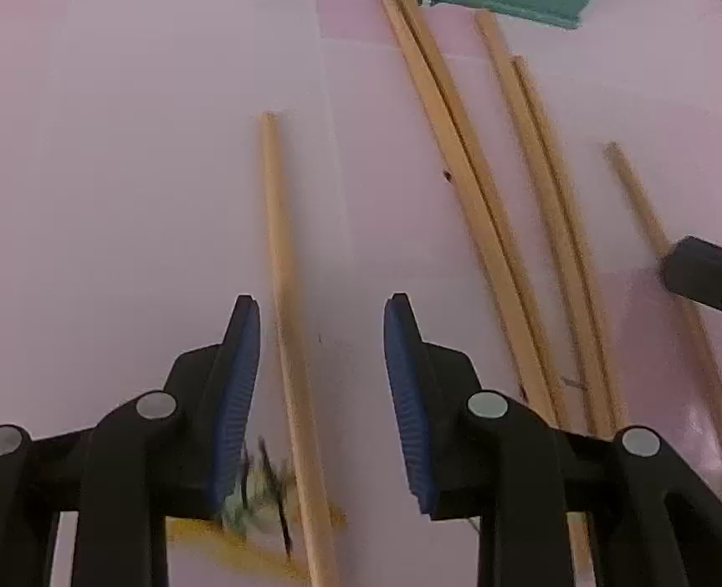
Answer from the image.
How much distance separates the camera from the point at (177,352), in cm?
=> Around 13.2cm.
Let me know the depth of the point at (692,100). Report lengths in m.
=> About 0.261m from the camera.
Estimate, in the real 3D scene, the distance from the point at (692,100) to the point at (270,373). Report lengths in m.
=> ~0.299m
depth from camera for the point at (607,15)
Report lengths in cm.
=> Its depth is about 26.1cm.
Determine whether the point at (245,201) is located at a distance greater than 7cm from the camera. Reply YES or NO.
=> YES
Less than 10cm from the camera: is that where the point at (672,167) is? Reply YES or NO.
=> NO
